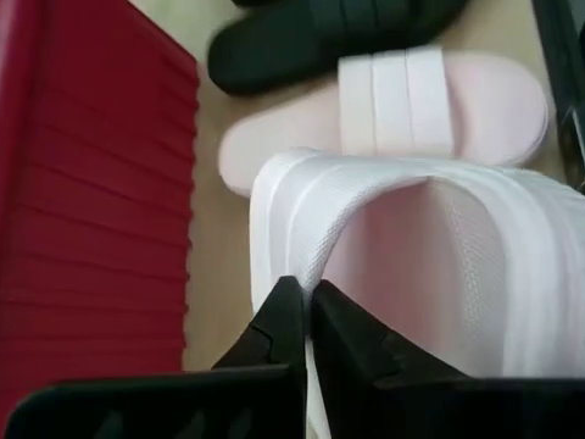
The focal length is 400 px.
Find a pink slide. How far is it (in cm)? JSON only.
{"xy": [419, 103], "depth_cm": 25.2}
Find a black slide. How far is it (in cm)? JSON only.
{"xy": [278, 48], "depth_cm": 35.8}
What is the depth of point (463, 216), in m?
0.127
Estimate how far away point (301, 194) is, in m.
0.124
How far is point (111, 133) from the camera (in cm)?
32.1
